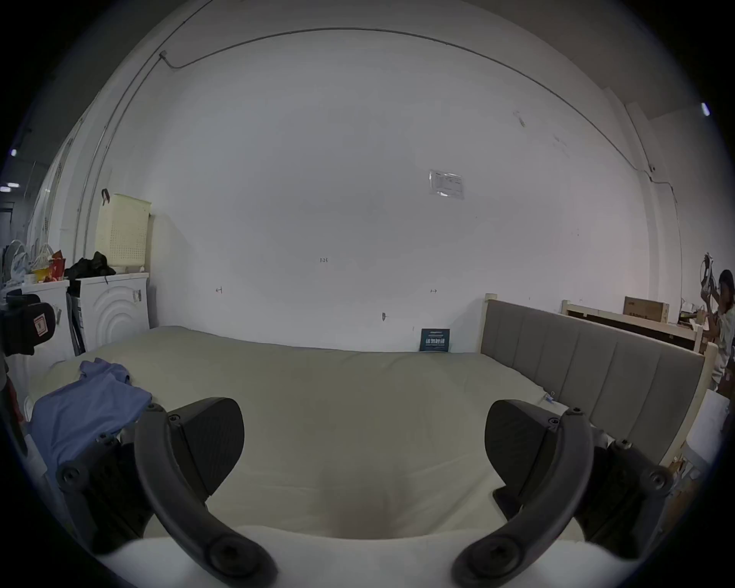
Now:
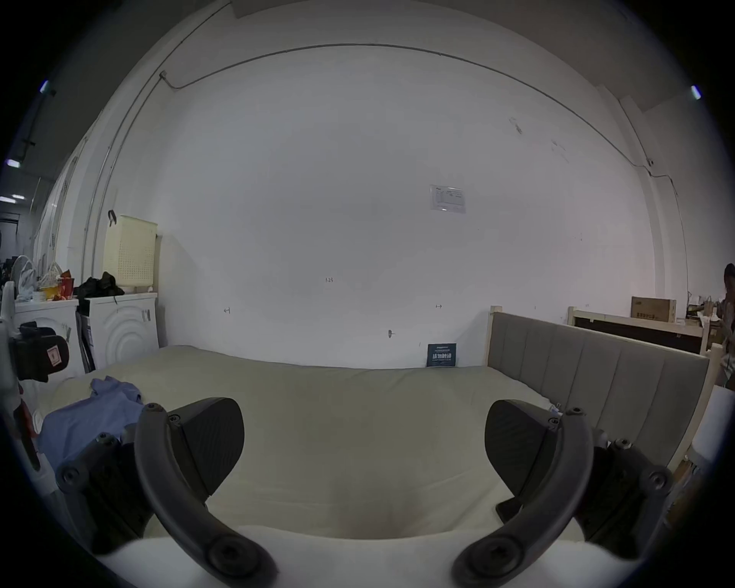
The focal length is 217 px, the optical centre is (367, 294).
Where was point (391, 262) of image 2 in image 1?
[387, 244]
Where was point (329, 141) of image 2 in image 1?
[329, 121]
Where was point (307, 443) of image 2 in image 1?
[299, 424]
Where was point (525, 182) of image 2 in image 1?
[525, 173]
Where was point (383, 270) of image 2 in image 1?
[379, 251]
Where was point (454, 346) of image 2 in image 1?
[447, 331]
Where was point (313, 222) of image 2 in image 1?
[309, 201]
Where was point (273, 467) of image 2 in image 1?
[264, 449]
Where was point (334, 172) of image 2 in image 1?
[333, 152]
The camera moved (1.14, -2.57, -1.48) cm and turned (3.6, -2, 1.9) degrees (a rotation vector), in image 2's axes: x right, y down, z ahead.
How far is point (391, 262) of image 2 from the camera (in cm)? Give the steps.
In image 1: (387, 244)
Lens distortion: small
Without the rotation = (387, 244) rotated by (-3.6, 2, -1.9) degrees = (393, 257)
Disparity in y = 257 - 262 = -5 px, too small to triangulate
Depth ~ 113.7 cm
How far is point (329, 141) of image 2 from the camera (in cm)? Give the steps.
In image 1: (329, 121)
Lens distortion: too large to triangulate
Depth ~ 110.5 cm
